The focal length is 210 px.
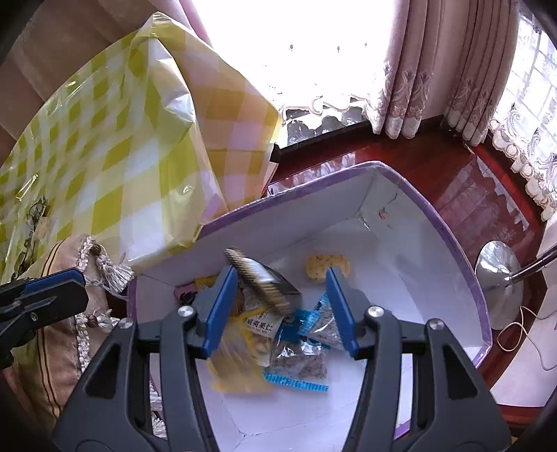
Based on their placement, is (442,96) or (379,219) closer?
(379,219)

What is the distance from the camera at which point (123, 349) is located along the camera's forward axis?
4.8 centimetres

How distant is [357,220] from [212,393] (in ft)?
1.045

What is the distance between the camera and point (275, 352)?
214mm

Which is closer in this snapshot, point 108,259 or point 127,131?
point 108,259

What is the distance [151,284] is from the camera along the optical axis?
0.207 meters

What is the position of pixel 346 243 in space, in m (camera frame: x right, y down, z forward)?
(0.092, 0.033, 0.285)

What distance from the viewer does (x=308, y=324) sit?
8.60 inches

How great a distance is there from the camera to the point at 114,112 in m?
0.306

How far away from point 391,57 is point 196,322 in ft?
3.009

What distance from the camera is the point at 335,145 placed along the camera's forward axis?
41.32 inches

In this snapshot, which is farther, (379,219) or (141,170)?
(379,219)

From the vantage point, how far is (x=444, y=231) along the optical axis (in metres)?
0.163

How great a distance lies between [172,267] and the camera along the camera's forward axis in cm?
21.8

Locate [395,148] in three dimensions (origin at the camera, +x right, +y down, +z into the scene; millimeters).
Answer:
(636, -390, 1011)

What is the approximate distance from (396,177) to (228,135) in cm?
27.8

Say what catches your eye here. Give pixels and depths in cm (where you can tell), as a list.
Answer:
- blurred yellow packet [237, 365]: 21.4 cm
- blue-edged clear packet [306, 320]
- yellow chequered plastic sheet [122, 156]: 23.2 cm
- round yellow biscuit [327, 266]
- yellow nut packet [259, 327]: 23.3 cm

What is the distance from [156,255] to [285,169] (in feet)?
3.022
